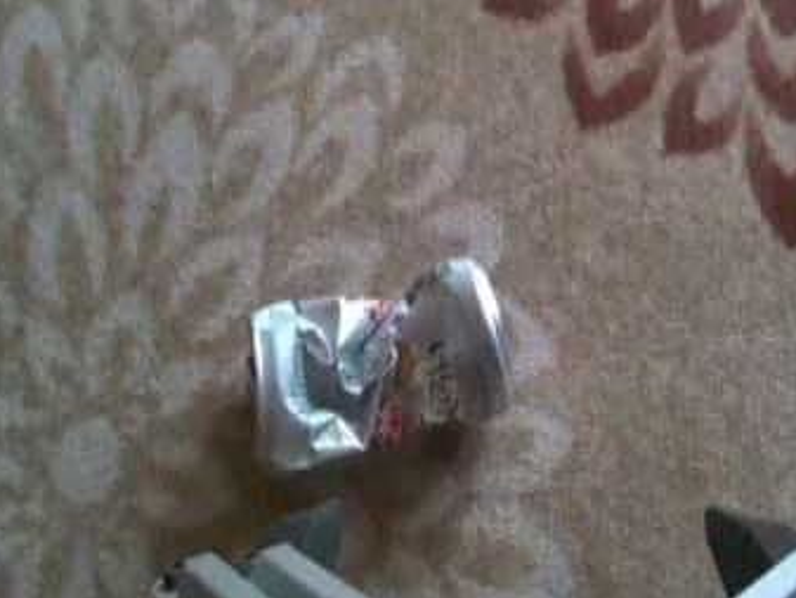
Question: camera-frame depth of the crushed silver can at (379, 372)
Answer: Estimated at 33.3 centimetres.

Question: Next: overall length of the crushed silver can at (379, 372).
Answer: I'd put the crushed silver can at (379, 372) at 10.5 centimetres.

